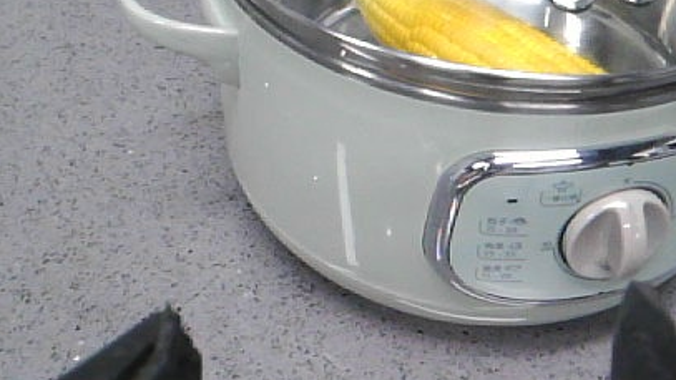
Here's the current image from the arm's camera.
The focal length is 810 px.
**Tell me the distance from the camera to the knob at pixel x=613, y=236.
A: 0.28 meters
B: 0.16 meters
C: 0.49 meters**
A

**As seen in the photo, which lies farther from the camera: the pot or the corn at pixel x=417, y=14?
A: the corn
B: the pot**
A

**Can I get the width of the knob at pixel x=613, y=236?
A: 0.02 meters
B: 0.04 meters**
B

